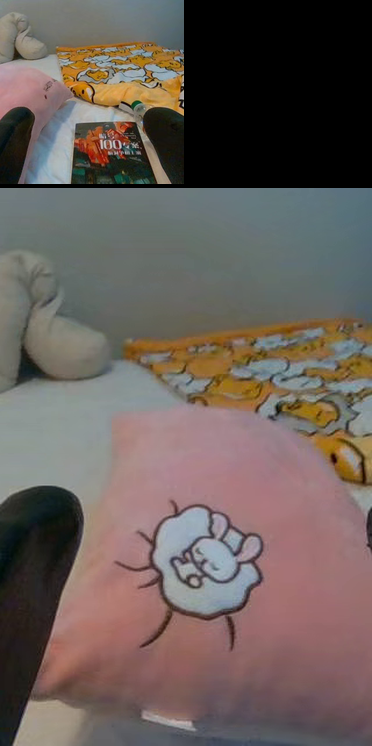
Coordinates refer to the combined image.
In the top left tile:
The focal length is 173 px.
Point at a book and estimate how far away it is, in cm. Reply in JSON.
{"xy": [114, 169], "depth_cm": 29.7}
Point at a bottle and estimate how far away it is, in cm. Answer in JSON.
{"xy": [139, 110], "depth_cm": 40.3}
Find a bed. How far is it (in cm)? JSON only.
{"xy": [51, 169], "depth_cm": 31.6}
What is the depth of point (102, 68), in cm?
81.6
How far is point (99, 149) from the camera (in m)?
0.335
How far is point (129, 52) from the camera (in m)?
1.064
